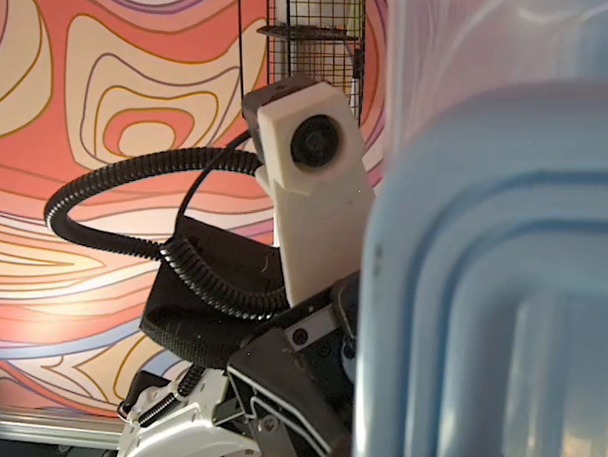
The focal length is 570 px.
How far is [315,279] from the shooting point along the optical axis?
0.252m

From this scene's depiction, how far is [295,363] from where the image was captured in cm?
19.6

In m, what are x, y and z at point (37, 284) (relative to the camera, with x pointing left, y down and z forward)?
(0.371, 0.065, 0.938)

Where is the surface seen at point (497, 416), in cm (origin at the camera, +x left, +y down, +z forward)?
(-2.4, 2.1, 7.1)

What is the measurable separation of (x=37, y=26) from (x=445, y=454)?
86.6 cm

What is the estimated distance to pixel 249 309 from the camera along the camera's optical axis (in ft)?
0.965

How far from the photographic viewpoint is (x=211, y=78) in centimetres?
78.4

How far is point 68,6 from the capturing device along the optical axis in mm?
790

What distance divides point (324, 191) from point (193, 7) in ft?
1.988

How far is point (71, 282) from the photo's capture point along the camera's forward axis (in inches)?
36.47

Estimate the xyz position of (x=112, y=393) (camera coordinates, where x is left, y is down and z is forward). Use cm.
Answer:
(27.4, 22.2, 97.9)

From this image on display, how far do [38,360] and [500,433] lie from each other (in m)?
1.010

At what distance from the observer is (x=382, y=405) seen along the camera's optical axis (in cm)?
7.4

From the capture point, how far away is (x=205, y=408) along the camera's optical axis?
43.1 cm

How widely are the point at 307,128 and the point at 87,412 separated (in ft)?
2.922

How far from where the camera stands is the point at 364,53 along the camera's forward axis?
2.272ft
